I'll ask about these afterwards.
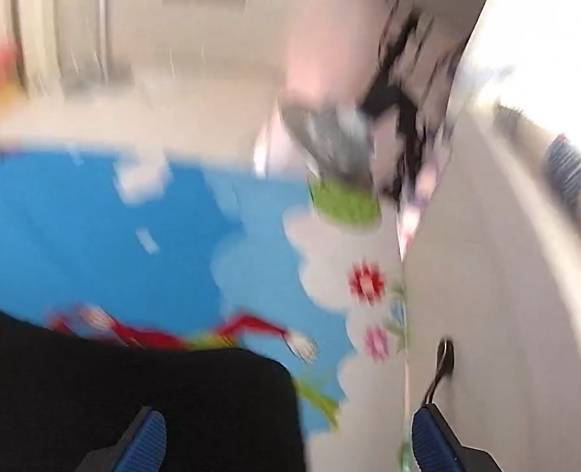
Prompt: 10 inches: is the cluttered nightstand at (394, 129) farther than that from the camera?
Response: yes

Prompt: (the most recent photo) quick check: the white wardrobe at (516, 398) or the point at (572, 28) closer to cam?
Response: white wardrobe at (516, 398)

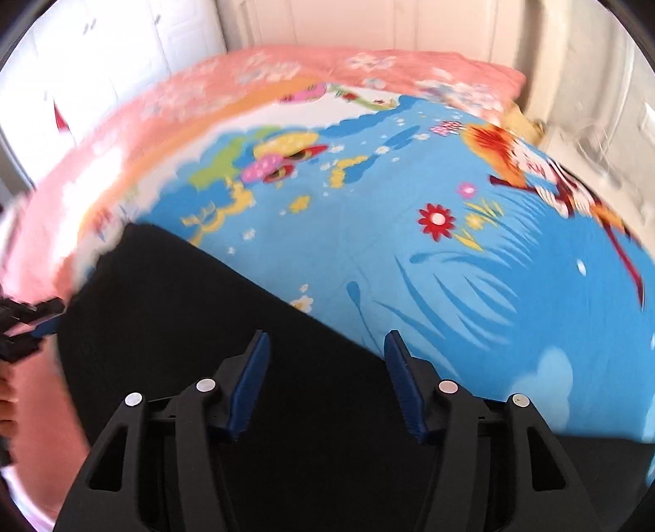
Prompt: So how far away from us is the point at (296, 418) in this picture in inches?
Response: 4.4

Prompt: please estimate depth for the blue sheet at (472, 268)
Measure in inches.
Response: 6.4

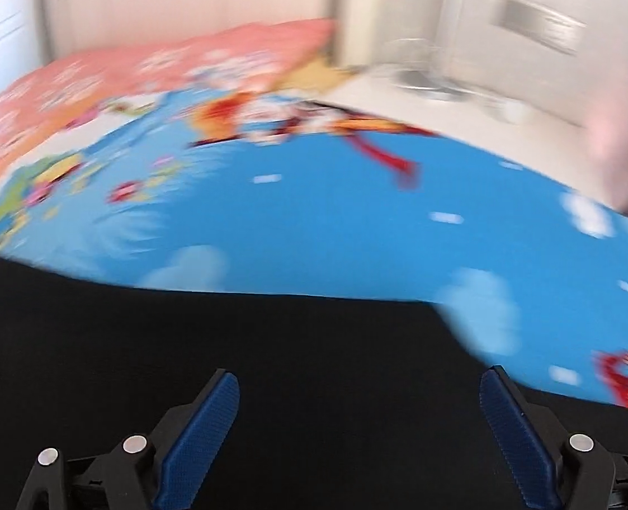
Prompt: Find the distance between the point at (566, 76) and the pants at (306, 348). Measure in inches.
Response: 30.3

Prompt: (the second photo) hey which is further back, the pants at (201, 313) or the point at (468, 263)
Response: point at (468, 263)

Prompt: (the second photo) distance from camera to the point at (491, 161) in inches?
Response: 9.1

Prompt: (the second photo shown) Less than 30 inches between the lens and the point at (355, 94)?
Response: yes

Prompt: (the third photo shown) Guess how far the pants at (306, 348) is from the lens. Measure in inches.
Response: 7.2

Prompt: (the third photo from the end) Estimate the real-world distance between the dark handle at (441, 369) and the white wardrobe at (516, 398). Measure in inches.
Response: 2.8

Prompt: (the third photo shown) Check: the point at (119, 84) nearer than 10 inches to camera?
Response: no

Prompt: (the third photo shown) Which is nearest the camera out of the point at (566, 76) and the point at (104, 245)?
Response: point at (104, 245)

